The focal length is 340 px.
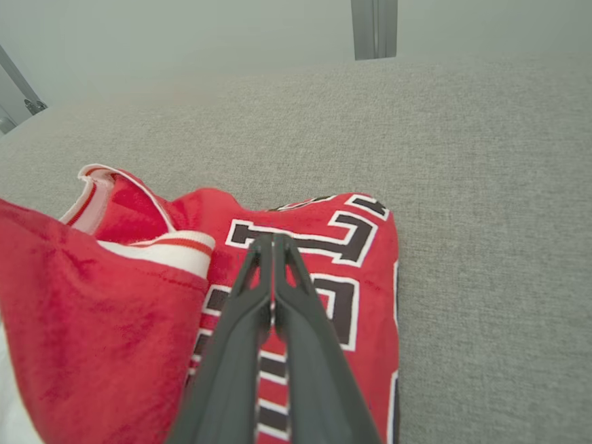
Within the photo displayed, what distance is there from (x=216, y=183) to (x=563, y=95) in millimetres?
252

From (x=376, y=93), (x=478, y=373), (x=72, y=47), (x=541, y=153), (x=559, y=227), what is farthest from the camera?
(x=72, y=47)

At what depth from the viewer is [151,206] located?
7.28 inches

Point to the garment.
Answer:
(97, 300)

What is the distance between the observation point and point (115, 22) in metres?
0.699

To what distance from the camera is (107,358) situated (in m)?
0.116

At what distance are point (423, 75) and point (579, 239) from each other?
0.192 metres

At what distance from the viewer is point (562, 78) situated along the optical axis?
26.3 centimetres

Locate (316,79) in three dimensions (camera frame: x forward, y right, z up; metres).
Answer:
(0.341, 0.021, 0.145)

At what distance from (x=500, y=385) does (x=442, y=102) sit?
20.3 cm

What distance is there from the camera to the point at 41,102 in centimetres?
94.3

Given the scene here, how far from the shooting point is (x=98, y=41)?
2.435 feet

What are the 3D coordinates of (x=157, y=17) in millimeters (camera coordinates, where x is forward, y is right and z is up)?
(669, -292, 436)

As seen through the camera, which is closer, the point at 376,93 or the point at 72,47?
the point at 376,93

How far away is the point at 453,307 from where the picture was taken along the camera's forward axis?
0.516 feet

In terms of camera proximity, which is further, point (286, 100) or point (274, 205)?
point (286, 100)

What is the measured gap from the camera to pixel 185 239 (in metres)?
0.141

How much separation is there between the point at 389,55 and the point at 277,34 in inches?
8.50
